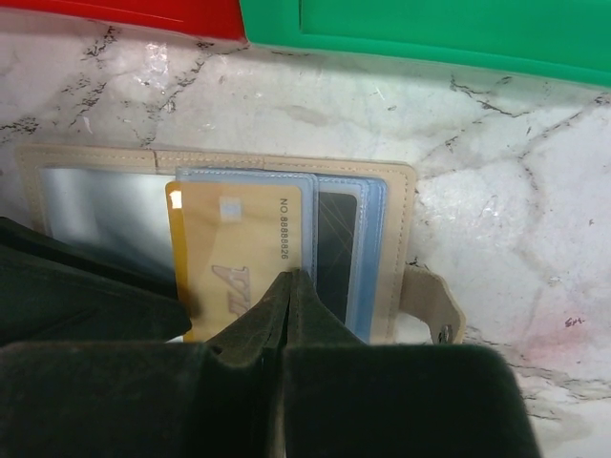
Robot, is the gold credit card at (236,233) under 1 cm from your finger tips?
no

